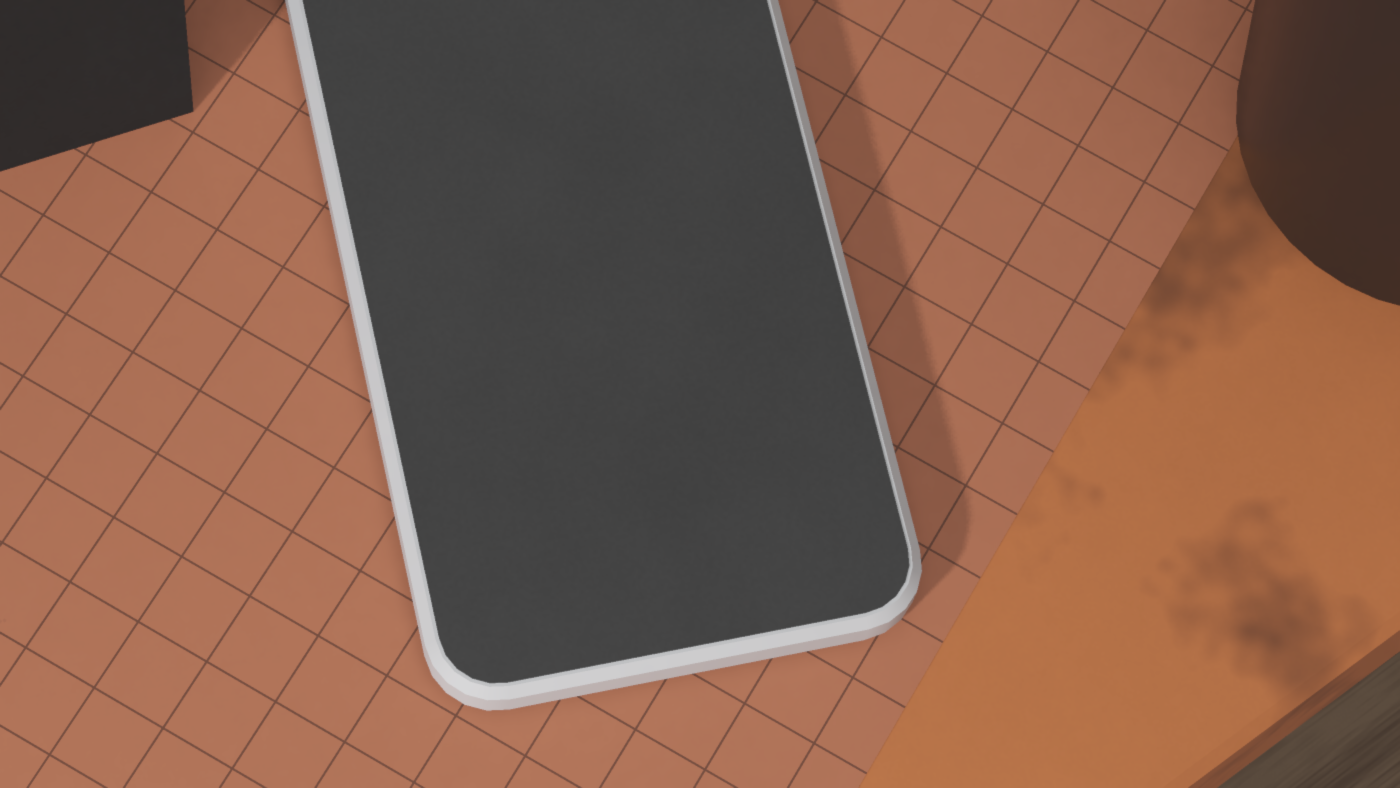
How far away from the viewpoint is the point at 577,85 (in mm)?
607

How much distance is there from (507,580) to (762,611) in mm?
36

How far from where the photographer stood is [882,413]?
1.948 ft

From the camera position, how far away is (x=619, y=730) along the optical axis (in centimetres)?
58.1

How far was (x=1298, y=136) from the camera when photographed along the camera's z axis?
58.5 centimetres

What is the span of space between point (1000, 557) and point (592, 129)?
0.087 m

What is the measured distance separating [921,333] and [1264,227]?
2.20 inches

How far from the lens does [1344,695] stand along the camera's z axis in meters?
1.323

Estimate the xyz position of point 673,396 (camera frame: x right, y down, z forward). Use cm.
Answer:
(-0.4, 0.0, 59.1)

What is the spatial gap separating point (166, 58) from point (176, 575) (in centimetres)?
7.5

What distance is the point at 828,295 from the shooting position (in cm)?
59.8

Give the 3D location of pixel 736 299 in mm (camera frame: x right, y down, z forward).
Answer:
(5, -14, 597)

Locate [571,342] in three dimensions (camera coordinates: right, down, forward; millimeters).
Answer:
(-19, -7, 593)

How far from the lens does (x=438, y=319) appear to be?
59.2cm

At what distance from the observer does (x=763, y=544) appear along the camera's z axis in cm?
58.4

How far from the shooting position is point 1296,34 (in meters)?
0.564

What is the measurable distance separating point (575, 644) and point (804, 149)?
8.5cm

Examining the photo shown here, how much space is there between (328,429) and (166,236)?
39 millimetres
